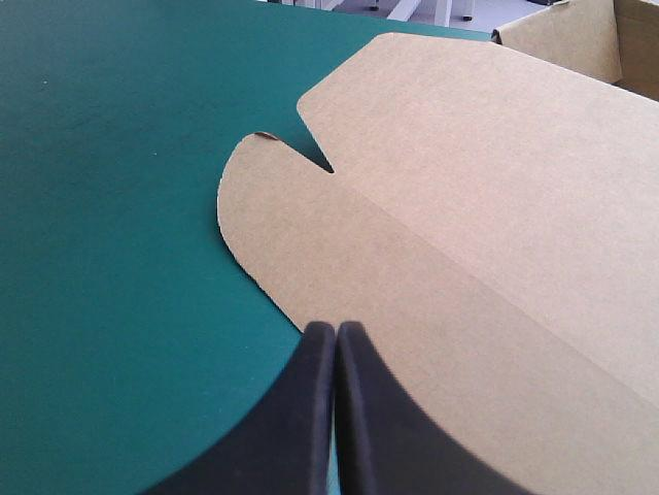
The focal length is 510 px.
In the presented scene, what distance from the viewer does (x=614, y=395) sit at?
11.20 inches

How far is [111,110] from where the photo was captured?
1.720 ft

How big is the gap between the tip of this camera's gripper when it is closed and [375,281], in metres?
0.226

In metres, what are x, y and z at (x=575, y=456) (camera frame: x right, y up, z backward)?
(0.126, -0.119, -0.262)

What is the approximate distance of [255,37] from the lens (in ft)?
2.174

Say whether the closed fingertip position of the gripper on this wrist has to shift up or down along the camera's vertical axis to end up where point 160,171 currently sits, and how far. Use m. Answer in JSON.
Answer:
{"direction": "up", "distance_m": 0.078}

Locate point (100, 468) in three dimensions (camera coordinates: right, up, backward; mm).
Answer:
(-117, -125, -263)

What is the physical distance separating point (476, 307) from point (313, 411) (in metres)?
0.266

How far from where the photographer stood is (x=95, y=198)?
422 millimetres

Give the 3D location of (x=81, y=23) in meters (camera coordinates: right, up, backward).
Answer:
(-0.331, 0.269, -0.691)

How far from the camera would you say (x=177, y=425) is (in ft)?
0.917

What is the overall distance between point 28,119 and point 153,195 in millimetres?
194

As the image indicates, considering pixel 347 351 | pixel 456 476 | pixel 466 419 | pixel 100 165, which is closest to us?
pixel 456 476

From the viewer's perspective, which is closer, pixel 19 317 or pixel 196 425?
pixel 196 425

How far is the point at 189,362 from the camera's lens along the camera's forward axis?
0.308 metres

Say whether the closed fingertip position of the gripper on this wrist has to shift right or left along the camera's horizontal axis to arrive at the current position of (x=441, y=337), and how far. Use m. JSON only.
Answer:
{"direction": "right", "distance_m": 0.068}

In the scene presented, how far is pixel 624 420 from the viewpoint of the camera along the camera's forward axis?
0.901 feet

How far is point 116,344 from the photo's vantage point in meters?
0.317

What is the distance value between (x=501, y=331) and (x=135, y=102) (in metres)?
0.427

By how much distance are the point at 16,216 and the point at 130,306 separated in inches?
5.72

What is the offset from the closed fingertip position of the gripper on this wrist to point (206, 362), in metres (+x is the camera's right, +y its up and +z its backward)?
(-0.075, -0.052, -0.186)

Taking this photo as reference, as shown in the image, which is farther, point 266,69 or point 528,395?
point 266,69

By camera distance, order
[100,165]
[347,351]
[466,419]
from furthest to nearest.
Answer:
[100,165], [466,419], [347,351]

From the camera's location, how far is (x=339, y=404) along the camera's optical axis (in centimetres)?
9.5

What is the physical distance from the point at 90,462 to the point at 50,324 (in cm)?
10.3

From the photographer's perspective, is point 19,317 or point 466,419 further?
point 19,317

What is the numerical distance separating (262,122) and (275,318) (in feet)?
0.801
